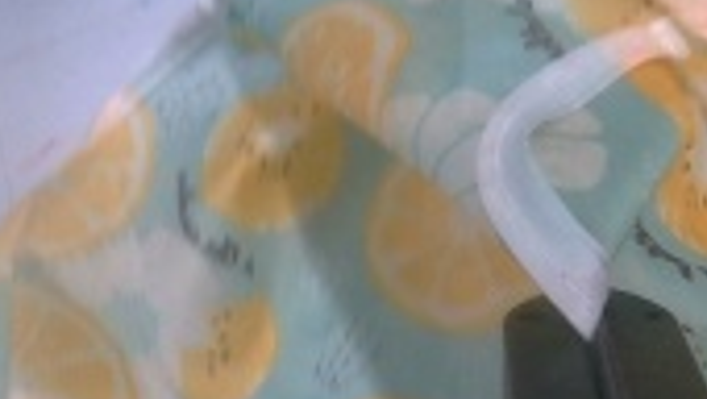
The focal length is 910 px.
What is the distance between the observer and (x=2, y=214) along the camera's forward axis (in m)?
0.254

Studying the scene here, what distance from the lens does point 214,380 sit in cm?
19.6

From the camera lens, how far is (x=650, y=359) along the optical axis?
3.53 inches

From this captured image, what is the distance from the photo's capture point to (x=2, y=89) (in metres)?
0.281

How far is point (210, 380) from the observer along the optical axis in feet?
0.644
